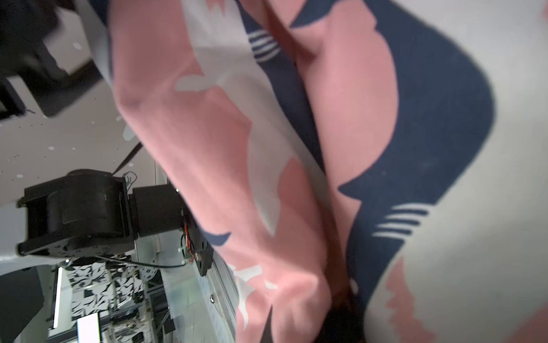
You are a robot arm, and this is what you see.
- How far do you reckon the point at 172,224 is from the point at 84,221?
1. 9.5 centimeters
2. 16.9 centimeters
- 1
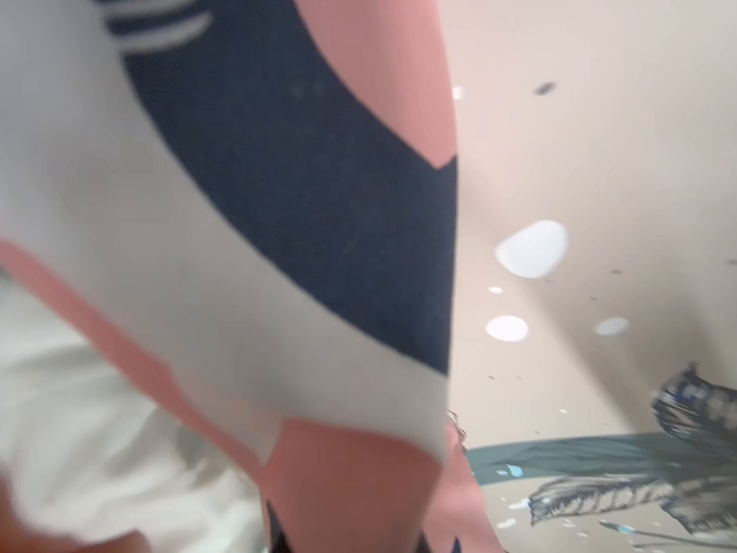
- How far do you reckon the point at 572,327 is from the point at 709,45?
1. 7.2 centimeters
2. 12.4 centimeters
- 2
